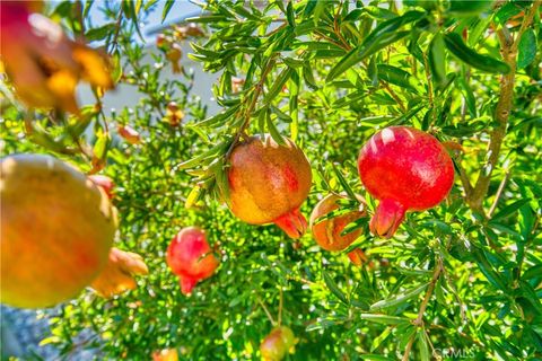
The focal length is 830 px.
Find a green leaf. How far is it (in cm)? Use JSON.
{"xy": [375, 42], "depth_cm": 52.2}
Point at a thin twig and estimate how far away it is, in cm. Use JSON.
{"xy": [251, 105], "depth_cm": 70.5}
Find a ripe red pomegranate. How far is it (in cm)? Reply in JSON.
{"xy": [403, 175], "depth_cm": 62.1}
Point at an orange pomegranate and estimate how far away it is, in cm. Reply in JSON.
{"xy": [269, 184], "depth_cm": 68.0}
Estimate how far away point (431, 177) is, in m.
0.624
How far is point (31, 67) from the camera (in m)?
0.435
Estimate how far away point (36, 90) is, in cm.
43.7
